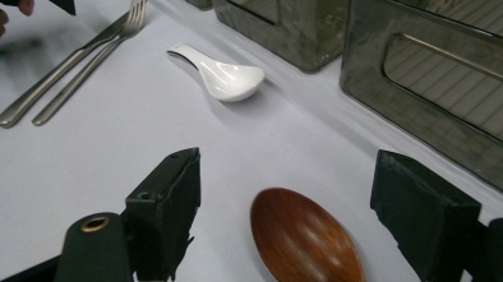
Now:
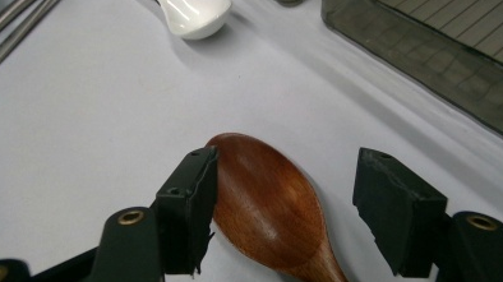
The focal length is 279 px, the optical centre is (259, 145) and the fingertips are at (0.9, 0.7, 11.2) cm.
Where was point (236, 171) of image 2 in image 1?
[281, 220]
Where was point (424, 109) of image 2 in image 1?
[432, 165]
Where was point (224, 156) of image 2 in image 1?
[269, 207]
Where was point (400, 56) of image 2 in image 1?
[408, 121]
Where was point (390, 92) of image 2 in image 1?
[401, 150]
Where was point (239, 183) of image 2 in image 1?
[283, 230]
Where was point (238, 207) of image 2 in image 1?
[283, 251]
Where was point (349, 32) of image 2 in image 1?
[363, 99]
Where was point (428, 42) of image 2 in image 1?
[429, 111]
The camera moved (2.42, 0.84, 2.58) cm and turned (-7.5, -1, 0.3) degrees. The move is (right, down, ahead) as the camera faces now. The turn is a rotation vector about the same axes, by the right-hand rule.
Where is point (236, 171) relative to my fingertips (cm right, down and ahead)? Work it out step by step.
Same point in image 1: (281, 220)
Lens distortion: small
With the camera's turn undone = (281, 220) rotated by (7.5, 1, -0.3) degrees = (286, 182)
Shift in x = 286 − 236 = 50 px
Pixels from centre = 286 − 259 = 27 px
Depth = (focal length × move right − pixels from centre × move ahead) ÷ shift = (279 × 2.42 − 27 × 2.58) ÷ 50 = (675.18 − 69.66) ÷ 50 = 605.52 ÷ 50 = 12.1 cm
Right of the camera = (x − centre x) × depth ÷ focal length = (236 − 259) × 12.1 ÷ 279 = -1.0 cm
Down from the camera = (y − centre y) × depth ÷ focal length = (171 − 145) × 12.1 ÷ 279 = 1.1 cm
Offset = (right, down, depth) − fingertips = (-1.0, 1.1, 12.1) − (0.9, 0.7, 11.2) = (-1.9, 0.4, 0.9) cm
Between the fingers? maybe
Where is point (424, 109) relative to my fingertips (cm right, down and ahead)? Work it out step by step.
Same point in image 1: (432, 165)
Lens distortion: small
With the camera's turn undone = (432, 165) rotated by (7.5, 1, -0.3) degrees = (439, 128)
Shift in y = 128 − 109 = 19 px
Pixels from centre = 128 − 145 = -17 px
Depth = (focal length × move down − pixels from centre × move ahead) ÷ shift = (279 × 0.84 − (-17) × 2.58) ÷ 19 = (234.36 − (-43.86)) ÷ 19 = 278.22 ÷ 19 = 14.6 cm
Right of the camera = (x − centre x) × depth ÷ focal length = (424 − 259) × 14.6 ÷ 279 = 8.6 cm
Down from the camera = (y − centre y) × depth ÷ focal length = (109 − 145) × 14.6 ÷ 279 = -1.9 cm
Offset = (right, down, depth) − fingertips = (8.6, -1.9, 14.6) − (0.9, 0.7, 11.2) = (7.7, -2.6, 3.4) cm
Between the fingers? no
